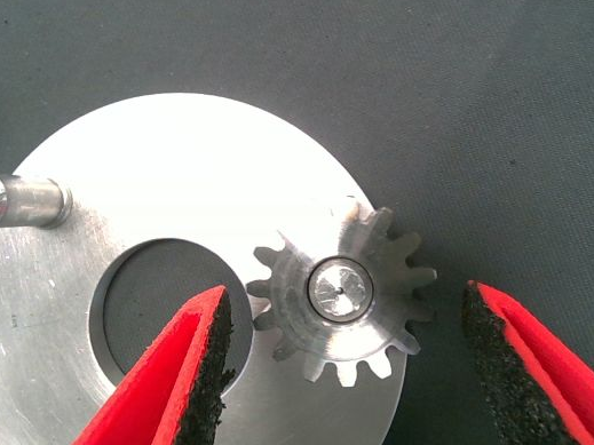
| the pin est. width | 0.5 inches |
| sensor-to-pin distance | 3.7 inches |
